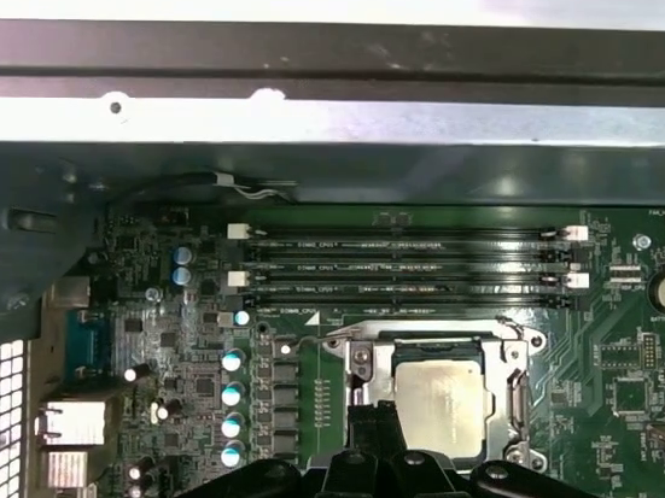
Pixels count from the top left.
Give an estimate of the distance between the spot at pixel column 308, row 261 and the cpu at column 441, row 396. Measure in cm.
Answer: approx 8.4 centimetres
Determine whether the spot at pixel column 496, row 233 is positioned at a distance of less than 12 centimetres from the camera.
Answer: No.
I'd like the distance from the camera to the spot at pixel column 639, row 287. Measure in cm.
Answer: Its depth is about 22.1 centimetres.
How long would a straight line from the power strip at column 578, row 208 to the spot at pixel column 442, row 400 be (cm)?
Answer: I can't find the power strip in this picture.
